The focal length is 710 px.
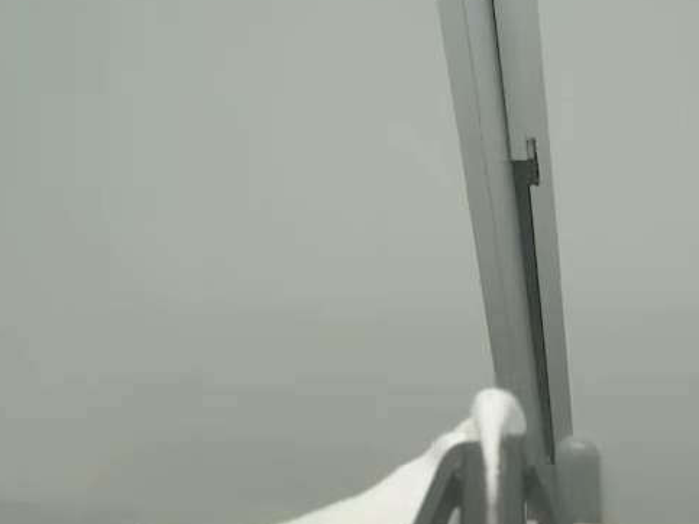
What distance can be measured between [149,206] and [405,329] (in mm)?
271

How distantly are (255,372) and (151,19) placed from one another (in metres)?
0.325

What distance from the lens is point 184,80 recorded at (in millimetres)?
680

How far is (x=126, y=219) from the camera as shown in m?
0.753

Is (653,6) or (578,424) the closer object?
(653,6)

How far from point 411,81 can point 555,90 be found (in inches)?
4.52

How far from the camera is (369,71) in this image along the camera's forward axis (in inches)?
23.83

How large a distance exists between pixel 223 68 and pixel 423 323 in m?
0.270

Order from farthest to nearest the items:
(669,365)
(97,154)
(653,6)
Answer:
(97,154) > (669,365) > (653,6)

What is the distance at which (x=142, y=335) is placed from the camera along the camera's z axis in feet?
2.596

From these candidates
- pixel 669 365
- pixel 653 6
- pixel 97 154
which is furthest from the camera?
pixel 97 154

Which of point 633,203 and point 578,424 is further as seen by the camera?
point 578,424

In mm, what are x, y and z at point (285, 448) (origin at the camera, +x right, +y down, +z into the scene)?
(-70, 198, 762)

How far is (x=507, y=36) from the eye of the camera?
21.85 inches

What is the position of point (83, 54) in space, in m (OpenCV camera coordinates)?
(-0.229, -0.177, 0.716)

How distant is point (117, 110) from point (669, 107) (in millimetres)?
481

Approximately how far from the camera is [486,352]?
631 millimetres

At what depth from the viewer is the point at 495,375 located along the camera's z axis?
2.076 feet

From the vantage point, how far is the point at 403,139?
60.9 cm

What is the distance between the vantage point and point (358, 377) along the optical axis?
695mm

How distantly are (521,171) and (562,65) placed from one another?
85 mm

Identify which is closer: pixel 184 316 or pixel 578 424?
pixel 578 424

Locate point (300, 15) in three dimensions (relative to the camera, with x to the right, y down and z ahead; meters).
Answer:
(-0.035, -0.190, 0.617)
